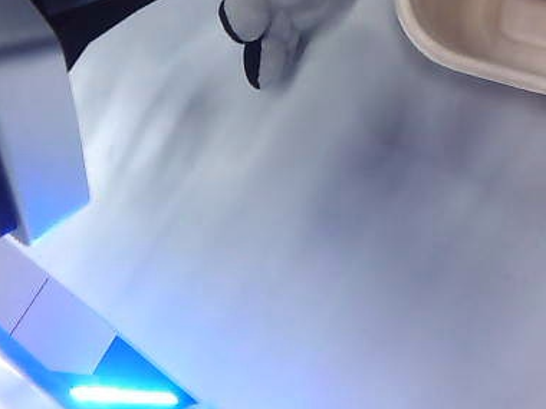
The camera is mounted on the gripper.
Seen from the camera, the point at (98, 204) lies at a depth of 324 millimetres.
Seen from the camera, the point at (161, 226) lies at a depth of 311 millimetres.
Seen from the camera, the point at (188, 85) lies at a depth of 321 millimetres.
Seen from the camera, the point at (265, 145) lies at a depth of 303 millimetres.
Seen from the camera, the point at (52, 35) lies at a depth of 150 millimetres.
Seen from the camera, the point at (150, 319) lies at a depth of 304 millimetres.
The point at (522, 405) appears at a camera distance of 253 millimetres.
